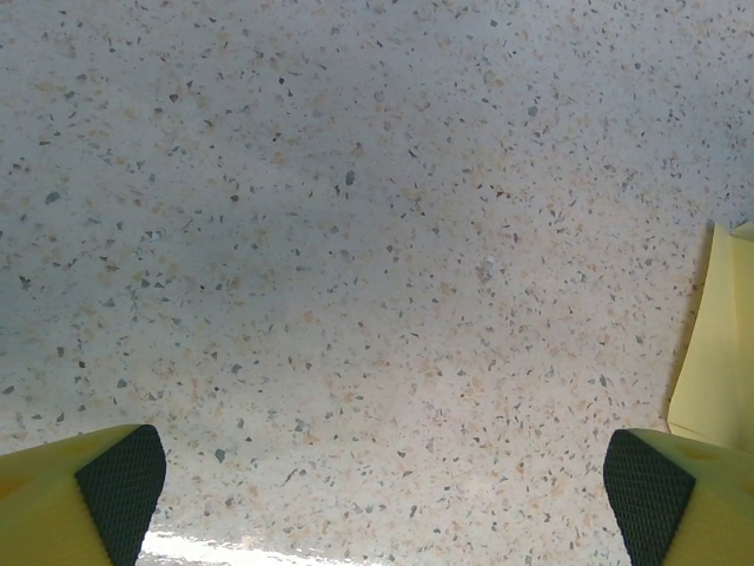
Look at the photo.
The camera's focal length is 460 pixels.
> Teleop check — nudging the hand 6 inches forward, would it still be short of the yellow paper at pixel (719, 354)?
no
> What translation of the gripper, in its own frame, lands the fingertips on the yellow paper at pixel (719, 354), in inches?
6.2 inches right, then 2.2 inches down, then 4.4 inches forward
